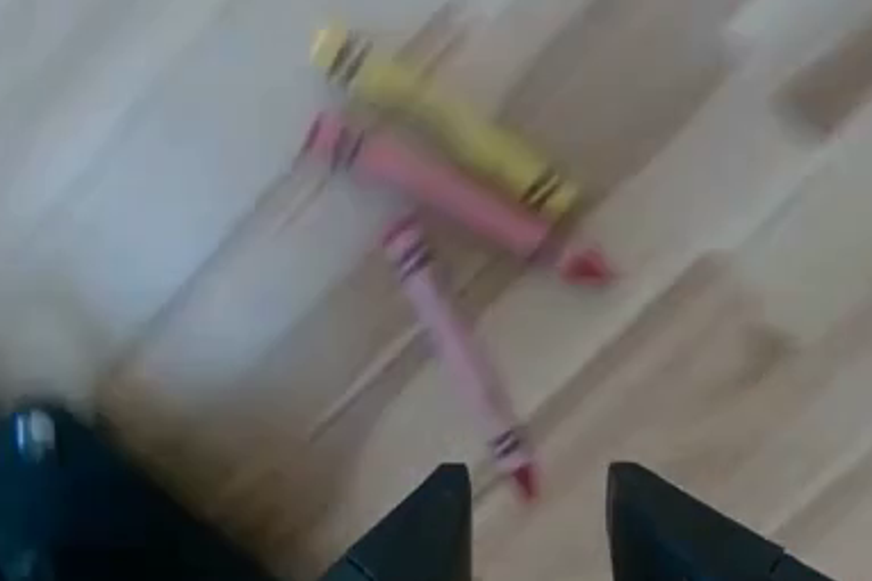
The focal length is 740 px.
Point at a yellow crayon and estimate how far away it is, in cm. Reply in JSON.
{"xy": [379, 80], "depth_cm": 19.6}
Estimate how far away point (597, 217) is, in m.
0.211
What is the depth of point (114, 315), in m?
0.209
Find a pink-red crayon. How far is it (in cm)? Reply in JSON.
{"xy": [406, 244], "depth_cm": 20.9}
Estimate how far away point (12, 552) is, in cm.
19.4
